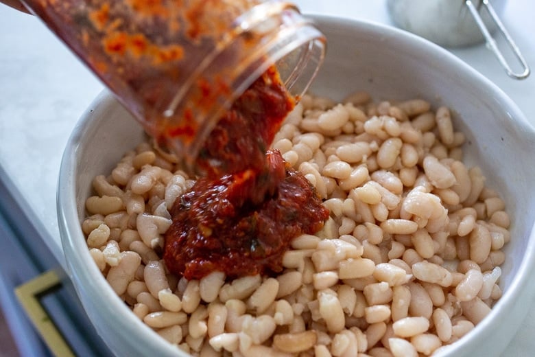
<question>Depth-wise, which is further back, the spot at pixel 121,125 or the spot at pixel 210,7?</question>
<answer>The spot at pixel 121,125.</answer>
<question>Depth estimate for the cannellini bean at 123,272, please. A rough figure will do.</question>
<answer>365 millimeters.</answer>
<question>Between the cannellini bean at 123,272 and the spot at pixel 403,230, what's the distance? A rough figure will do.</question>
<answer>108 millimeters.</answer>
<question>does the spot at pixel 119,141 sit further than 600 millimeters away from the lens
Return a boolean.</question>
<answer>False</answer>
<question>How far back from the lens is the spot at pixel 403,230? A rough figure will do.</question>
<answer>379 millimeters.</answer>
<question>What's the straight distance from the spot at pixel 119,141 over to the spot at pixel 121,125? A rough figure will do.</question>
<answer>8 millimeters.</answer>
